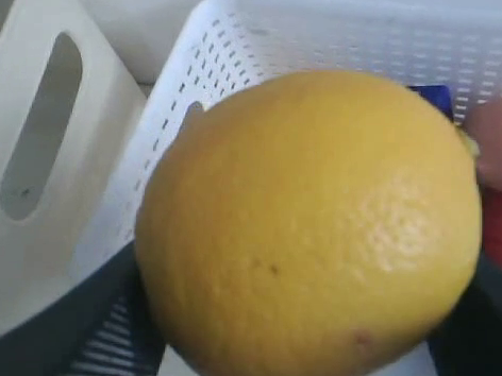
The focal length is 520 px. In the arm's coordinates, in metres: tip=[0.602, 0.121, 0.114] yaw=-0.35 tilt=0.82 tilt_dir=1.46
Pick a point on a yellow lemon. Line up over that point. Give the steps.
Yellow lemon: pixel (308, 228)
Spot straight below the gripper: (302, 268)
Gap right in the image ≈ 0.010 m
Gap up in the image ≈ -0.002 m
Image right, in the arm's axes = (cos(yaw), sin(yaw)) = (cos(-0.35), sin(-0.35)) = (0.939, -0.343)
Image up, in the arm's axes = (-sin(yaw), cos(yaw)) = (0.343, 0.939)
Move = gap right × image right + gap up × image up = 0.010 × (0.939, -0.343) + (-0.002) × (0.343, 0.939) = (0.009, -0.005) m
New position = tip + move = (0.602, 0.121) + (0.009, -0.005) = (0.611, 0.116) m
Length of the move = √(0.009² + (-0.005)²) = 0.010 m
Lined up already (within 0.02 m)? 0.010 < 0.02, so yes
